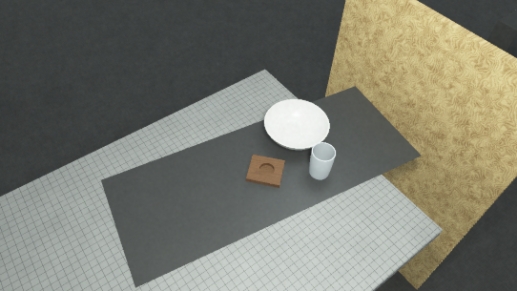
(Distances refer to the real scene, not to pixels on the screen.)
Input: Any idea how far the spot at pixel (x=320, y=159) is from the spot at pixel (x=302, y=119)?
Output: 131mm.
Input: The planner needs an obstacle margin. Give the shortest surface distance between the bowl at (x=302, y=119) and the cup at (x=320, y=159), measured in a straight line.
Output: 16mm.
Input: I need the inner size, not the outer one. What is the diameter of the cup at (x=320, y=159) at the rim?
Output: 47mm.
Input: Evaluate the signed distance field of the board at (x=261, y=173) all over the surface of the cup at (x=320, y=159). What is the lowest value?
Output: 56mm.
